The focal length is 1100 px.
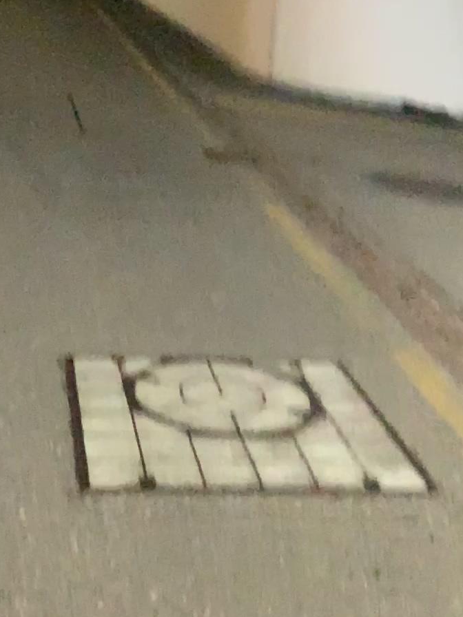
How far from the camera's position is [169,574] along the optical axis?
2.91m

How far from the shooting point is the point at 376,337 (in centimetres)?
482

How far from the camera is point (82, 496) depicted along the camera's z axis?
3.26m

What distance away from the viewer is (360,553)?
3.10 meters

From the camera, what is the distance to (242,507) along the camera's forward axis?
129 inches

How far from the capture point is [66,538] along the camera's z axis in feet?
9.95

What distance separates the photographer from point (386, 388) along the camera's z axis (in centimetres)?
426

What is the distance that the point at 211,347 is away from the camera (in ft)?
14.9
